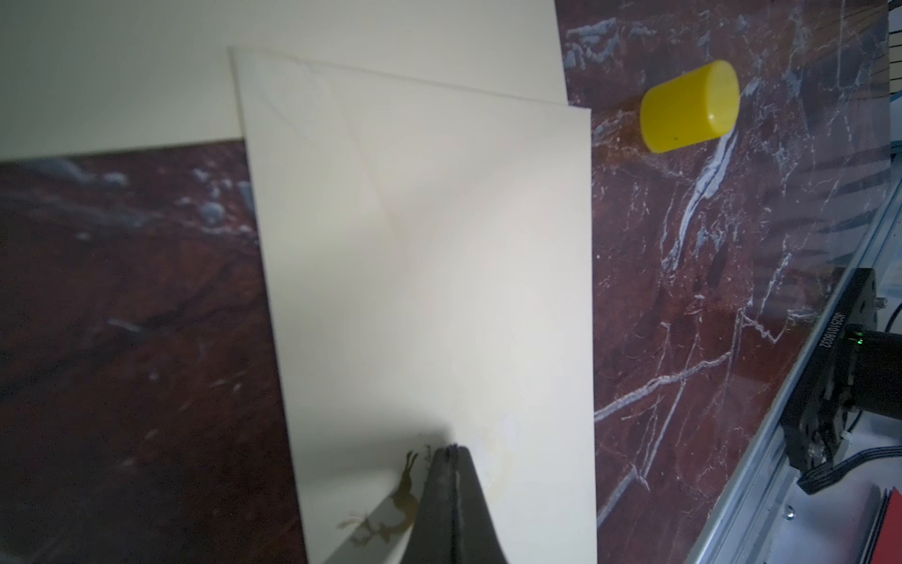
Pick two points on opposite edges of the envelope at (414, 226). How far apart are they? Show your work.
True size ~ 11.2 cm
Edges: (412, 79), (418, 499)
Apparent size = sqrt((418 - 412)**2 + (499 - 79)**2) = 420 px
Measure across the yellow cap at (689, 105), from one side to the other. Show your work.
True size ~ 2.5 cm
Edges: (677, 77), (704, 140)
Apparent size = sqrt((704 - 677)**2 + (140 - 77)**2) = 69 px
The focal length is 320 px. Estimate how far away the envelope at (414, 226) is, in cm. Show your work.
Distance from the camera = focal length * true size / apparent size = 320 * 11.2 / 420 = 8.5 cm
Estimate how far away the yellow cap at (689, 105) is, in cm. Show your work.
Distance from the camera = focal length * true size / apparent size = 320 * 2.5 / 69 = 11.6 cm
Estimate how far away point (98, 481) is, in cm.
6.2
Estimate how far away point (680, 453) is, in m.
0.171
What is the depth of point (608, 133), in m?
0.125
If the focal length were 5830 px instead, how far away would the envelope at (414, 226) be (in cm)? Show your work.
Distance from the camera = focal length * true size / apparent size = 5830 * 11.2 / 420 = 155.5 cm
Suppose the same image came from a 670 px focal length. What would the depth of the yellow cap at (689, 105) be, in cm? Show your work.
Distance from the camera = focal length * true size / apparent size = 670 * 2.5 / 69 = 24.3 cm
